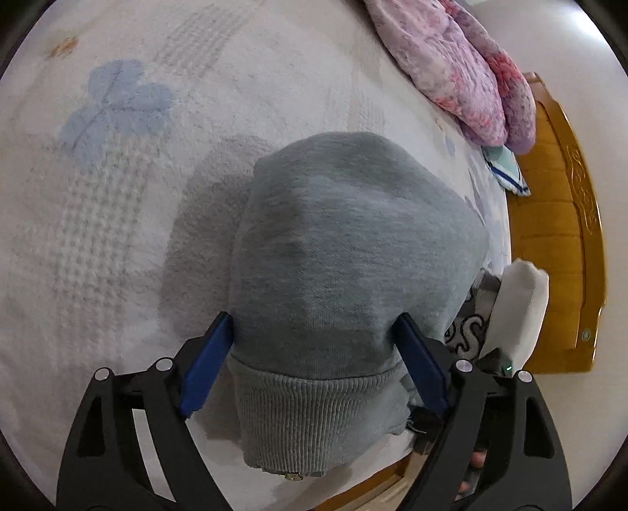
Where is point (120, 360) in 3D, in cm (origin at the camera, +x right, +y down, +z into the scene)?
(-10.8, 5.9, 9.2)

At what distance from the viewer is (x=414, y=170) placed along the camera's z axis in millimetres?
119

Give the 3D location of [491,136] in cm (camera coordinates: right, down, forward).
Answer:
(52.6, -35.0, 51.0)

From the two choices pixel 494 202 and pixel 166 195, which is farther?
pixel 494 202

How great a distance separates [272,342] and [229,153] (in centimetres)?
11.9

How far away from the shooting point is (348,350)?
0.320 feet

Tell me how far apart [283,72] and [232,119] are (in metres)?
0.08

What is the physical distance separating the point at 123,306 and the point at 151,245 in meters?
0.04

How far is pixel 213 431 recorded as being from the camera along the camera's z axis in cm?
11.9

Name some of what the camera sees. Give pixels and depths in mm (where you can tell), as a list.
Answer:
- pink quilt [451,59]
- bed [117,196]: 98 mm
- white sleeve [522,298]
- ribbed hem [314,416]: 93 mm
- grey sweatshirt [345,251]: 100 mm

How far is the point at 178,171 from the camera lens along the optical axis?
0.398ft

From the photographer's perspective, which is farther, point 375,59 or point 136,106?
point 375,59

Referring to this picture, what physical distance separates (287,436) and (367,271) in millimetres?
89

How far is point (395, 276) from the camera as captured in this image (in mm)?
106

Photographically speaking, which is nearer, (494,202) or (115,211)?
(115,211)

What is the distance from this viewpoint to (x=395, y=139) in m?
0.28

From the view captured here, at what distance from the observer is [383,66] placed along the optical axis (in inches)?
11.71

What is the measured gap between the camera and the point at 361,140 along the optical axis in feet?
0.37
